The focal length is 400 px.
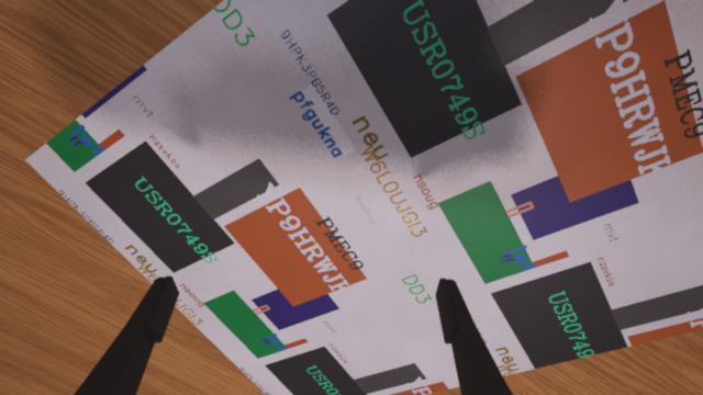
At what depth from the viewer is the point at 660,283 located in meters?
0.165

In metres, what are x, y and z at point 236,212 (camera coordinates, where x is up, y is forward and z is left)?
(-0.007, 0.177, 0.050)

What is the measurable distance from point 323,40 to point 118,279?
16.6 centimetres

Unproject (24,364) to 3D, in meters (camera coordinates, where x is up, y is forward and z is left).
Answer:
(-0.111, 0.266, 0.216)

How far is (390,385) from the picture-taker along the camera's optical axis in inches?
8.77

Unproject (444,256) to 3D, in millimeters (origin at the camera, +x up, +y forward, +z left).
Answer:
(-25, 173, -40)

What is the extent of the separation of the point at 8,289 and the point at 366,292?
205mm

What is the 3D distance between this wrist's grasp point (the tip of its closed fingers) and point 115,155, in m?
0.109

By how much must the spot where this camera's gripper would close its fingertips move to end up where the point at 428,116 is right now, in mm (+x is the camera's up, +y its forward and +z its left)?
(55, 21, -41)

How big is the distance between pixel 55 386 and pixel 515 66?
34.0 centimetres

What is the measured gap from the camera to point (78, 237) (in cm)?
19.9

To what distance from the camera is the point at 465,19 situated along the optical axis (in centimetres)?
12.6

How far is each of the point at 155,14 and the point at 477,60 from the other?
0.363ft

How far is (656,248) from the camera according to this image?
0.157 meters

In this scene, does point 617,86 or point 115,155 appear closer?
point 617,86

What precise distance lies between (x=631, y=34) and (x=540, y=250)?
0.274 feet

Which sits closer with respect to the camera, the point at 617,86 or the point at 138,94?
the point at 617,86

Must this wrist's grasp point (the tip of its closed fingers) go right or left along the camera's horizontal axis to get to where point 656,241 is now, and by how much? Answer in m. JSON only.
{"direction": "right", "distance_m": 0.131}

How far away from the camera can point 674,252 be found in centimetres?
15.7

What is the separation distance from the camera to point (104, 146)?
0.170 metres

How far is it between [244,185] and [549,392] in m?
0.185

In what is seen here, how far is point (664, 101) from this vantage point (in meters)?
0.130

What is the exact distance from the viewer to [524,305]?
181 mm
